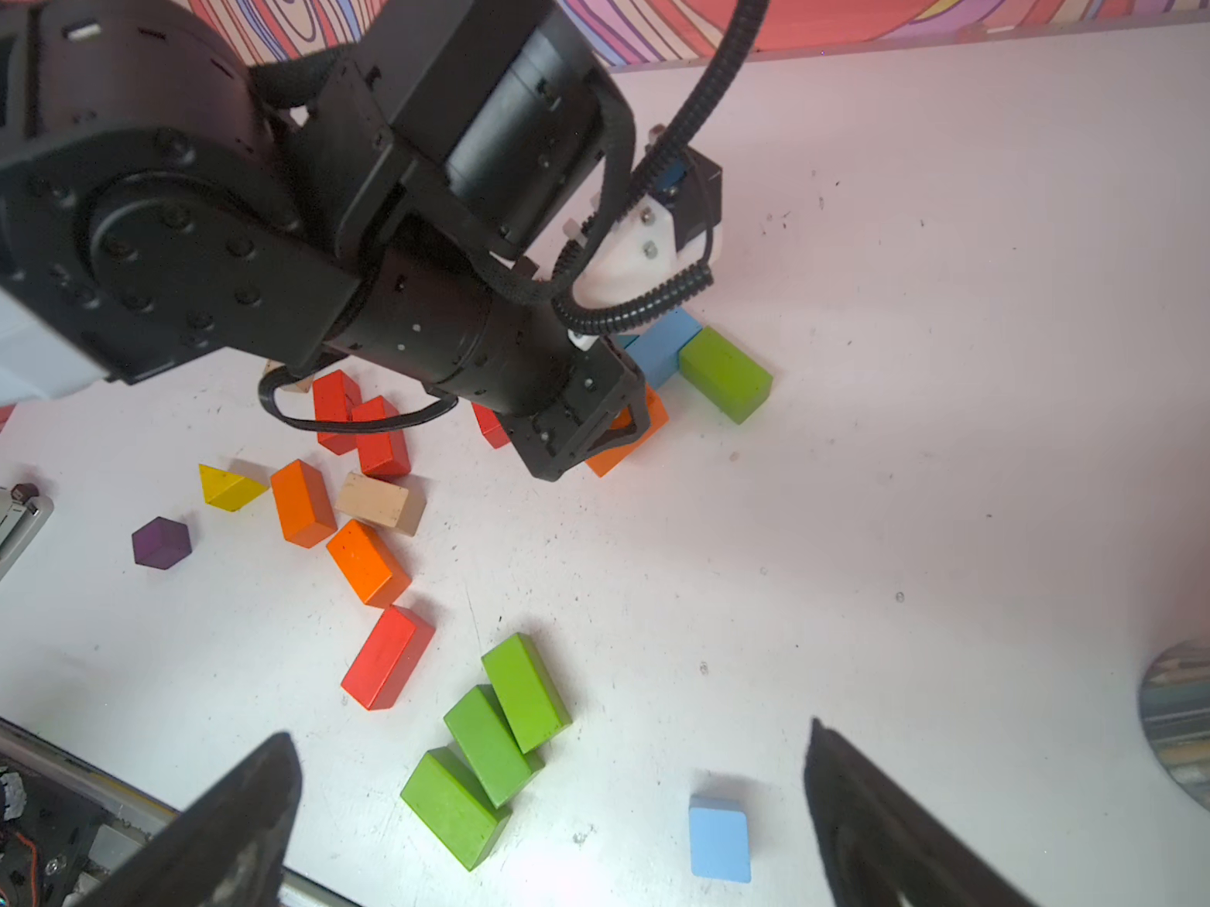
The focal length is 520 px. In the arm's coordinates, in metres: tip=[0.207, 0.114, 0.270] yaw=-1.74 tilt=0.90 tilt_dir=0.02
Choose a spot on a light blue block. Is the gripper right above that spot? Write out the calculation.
Light blue block: pixel (718, 820)
Spot straight below the gripper: (655, 726)
Gap right in the picture ≈ 0.033 m
Gap up in the picture ≈ -0.042 m
Picture right, in the arm's axes = (cos(yaw), sin(yaw)) = (cos(-1.74), sin(-1.74)) = (-0.168, -0.986)
Picture up, in the arm's axes = (-sin(yaw), cos(yaw)) = (0.986, -0.168)
Move = gap right · picture right + gap up · picture up = 0.033 · (-0.168, -0.986) + (-0.042) · (0.986, -0.168) = (-0.047, -0.025) m
New position = tip + move = (0.207, 0.114) + (-0.047, -0.025) = (0.160, 0.089) m
Distance to move = √((-0.047)² + (-0.025)²) = 0.053 m
Lined up (within 0.02 m)? 0.053 ≥ 0.02, so no
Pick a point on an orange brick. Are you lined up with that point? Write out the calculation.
Orange brick: pixel (305, 511)
Spot straight below the gripper: (655, 726)
Gap right in the picture ≈ -0.262 m
Gap up in the picture ≈ 0.140 m
Picture right, in the arm's axes = (cos(yaw), sin(yaw)) = (cos(-1.74), sin(-1.74)) = (-0.168, -0.986)
Picture up, in the arm's axes = (-sin(yaw), cos(yaw)) = (0.986, -0.168)
Move = gap right · picture right + gap up · picture up = -0.262 · (-0.168, -0.986) + 0.140 · (0.986, -0.168) = (0.182, 0.235) m
New position = tip + move = (0.207, 0.114) + (0.182, 0.235) = (0.389, 0.349) m
Distance to move = √(0.182² + 0.235²) = 0.297 m
Lined up (within 0.02 m)? 0.297 ≥ 0.02, so no
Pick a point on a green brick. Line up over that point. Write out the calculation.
Green brick: pixel (733, 381)
Spot straight below the gripper: (655, 726)
Gap right in the picture ≈ 0.069 m
Gap up in the picture ≈ 0.208 m
Picture right, in the arm's axes = (cos(yaw), sin(yaw)) = (cos(-1.74), sin(-1.74)) = (-0.168, -0.986)
Picture up, in the arm's axes = (-sin(yaw), cos(yaw)) = (0.986, -0.168)
Move = gap right · picture right + gap up · picture up = 0.069 · (-0.168, -0.986) + 0.208 · (0.986, -0.168) = (0.193, -0.103) m
New position = tip + move = (0.207, 0.114) + (0.193, -0.103) = (0.400, 0.011) m
Distance to move = √(0.193² + (-0.103)²) = 0.219 m
Lined up to begin with (within 0.02 m)? 0.219 ≥ 0.02, so no
